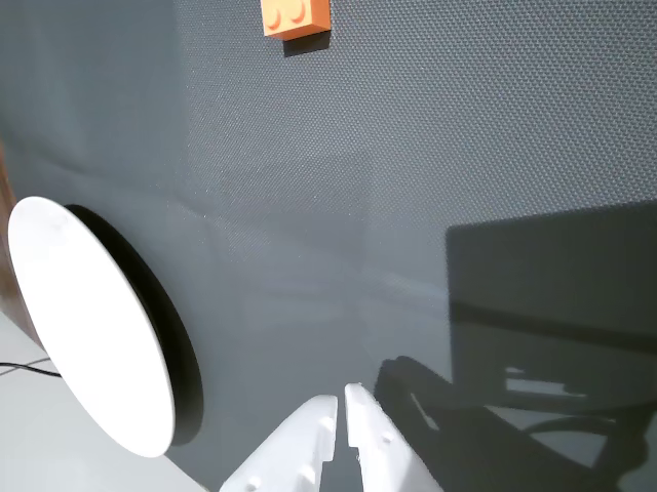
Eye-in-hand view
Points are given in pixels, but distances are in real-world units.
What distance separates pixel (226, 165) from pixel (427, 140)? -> 0.079 m
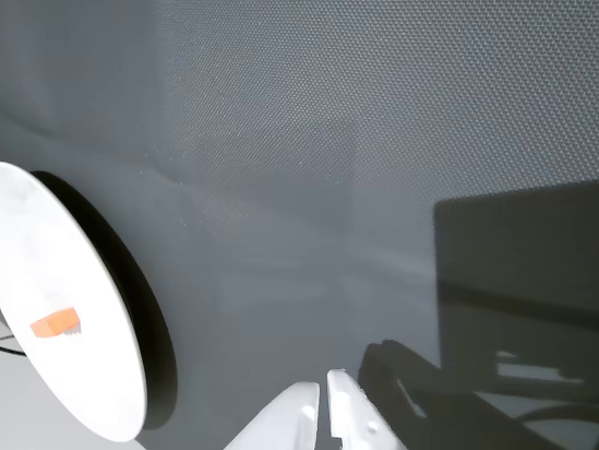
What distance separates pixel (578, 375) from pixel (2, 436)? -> 0.483 m
